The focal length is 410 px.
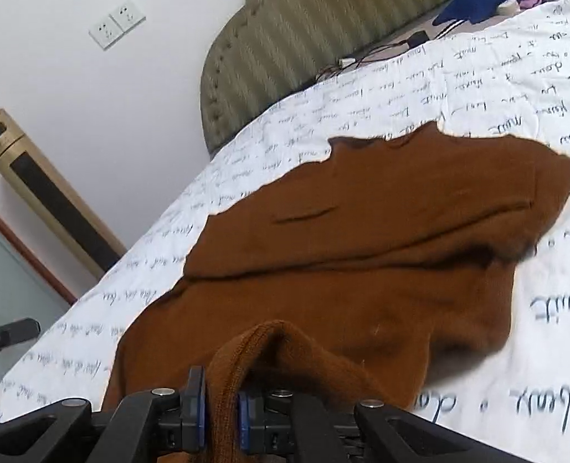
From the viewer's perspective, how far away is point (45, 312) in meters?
1.19

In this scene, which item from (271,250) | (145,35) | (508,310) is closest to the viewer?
(508,310)

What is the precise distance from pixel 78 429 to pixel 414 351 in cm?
21.3

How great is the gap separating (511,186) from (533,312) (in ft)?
0.39

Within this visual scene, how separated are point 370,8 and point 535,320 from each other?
133.5 cm

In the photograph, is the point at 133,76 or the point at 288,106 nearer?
the point at 288,106

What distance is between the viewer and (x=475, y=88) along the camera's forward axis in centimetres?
50.1

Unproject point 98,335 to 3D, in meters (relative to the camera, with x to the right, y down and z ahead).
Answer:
(-0.262, 0.145, 0.529)

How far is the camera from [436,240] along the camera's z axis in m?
0.32

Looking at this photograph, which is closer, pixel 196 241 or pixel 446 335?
pixel 446 335

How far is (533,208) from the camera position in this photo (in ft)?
0.88

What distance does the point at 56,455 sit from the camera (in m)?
0.06

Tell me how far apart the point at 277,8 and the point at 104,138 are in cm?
70.5

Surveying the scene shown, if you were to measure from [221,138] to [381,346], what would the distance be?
1134mm

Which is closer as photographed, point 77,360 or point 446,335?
point 446,335

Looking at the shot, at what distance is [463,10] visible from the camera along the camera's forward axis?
0.99m

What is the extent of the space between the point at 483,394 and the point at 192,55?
1282mm

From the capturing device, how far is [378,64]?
76.2cm

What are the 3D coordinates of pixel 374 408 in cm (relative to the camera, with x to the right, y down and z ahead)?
(2.1, 3.9, 8.6)

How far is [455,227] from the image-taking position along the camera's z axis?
315 millimetres

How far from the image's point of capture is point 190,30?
1201 mm

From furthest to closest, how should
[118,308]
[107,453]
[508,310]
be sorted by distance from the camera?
[118,308] > [508,310] > [107,453]

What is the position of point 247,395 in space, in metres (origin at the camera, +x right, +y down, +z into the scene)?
(-0.009, 0.043, 0.101)
